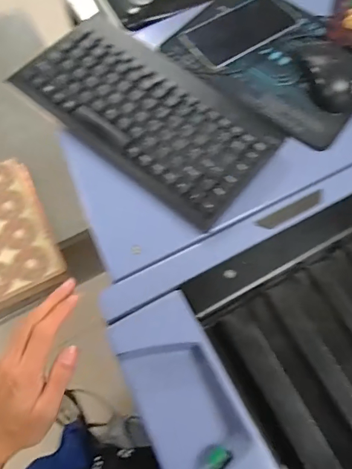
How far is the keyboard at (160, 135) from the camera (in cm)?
45.9
